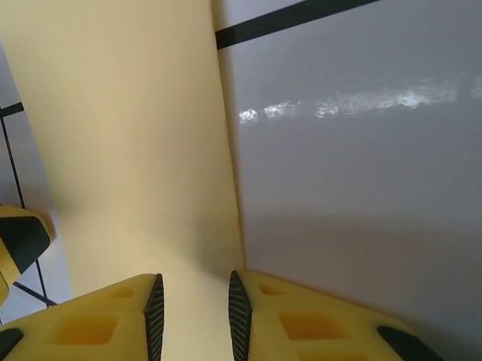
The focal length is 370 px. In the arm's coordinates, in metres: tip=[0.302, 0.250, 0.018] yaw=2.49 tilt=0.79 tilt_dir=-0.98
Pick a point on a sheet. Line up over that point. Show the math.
Sheet: pixel (118, 98)
Spot straight below the gripper: (217, 279)
Gap right in the picture ≈ -0.036 m
Gap up in the picture ≈ 0.047 m
Picture right, in the arm's axes = (cos(yaw), sin(yaw)) = (cos(2.49), sin(2.49)) = (-0.795, 0.606)
Picture up, in the arm's axes = (-sin(yaw), cos(yaw)) = (-0.606, -0.795)
Move = gap right × picture right + gap up × picture up = -0.036 × (-0.795, 0.606) + 0.047 × (-0.606, -0.795) = (0.000, -0.059) m
Target = tip + move = (0.302, 0.250) + (0.000, -0.059) = (0.302, 0.191) m
Distance to move = √(0.000² + (-0.059)²) = 0.059 m
Lined up already (within 0.02 m)? 0.059 ≥ 0.02, so no
